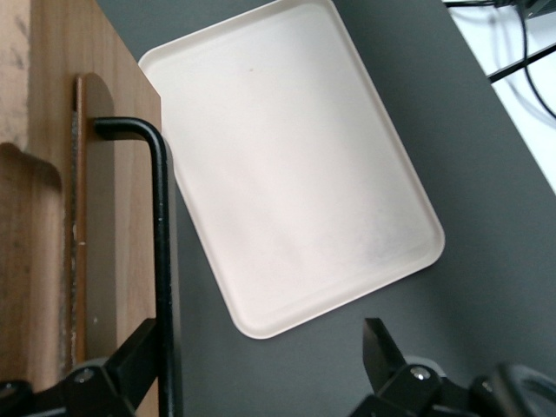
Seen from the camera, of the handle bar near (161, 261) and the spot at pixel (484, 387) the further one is the handle bar near (161, 261).
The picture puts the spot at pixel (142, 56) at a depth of 0.430 metres.
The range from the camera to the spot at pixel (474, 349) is 0.401 metres.
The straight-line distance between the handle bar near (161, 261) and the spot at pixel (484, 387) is 0.118 metres.
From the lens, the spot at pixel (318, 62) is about 0.434 metres away.
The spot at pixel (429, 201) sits 0.417 metres from the camera.
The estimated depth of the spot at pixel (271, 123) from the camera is 0.424 metres.
